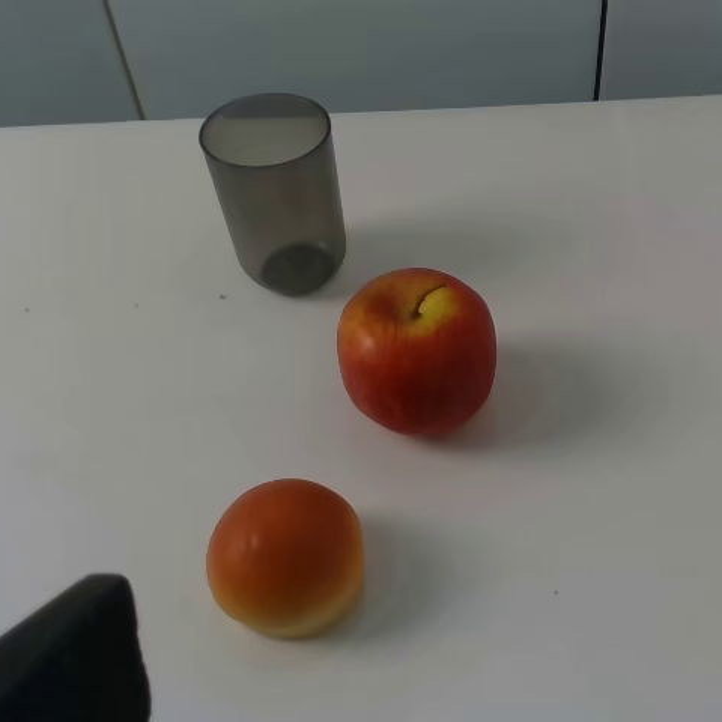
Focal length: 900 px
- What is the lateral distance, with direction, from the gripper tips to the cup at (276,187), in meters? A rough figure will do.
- Left by 0.10 meters.
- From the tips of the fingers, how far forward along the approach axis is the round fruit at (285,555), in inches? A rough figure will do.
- 8 inches.
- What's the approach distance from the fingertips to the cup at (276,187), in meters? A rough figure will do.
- 0.37 meters.
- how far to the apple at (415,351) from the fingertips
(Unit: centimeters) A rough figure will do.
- 29 centimeters.
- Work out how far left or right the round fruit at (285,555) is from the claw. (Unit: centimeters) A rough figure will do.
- Left by 7 centimeters.
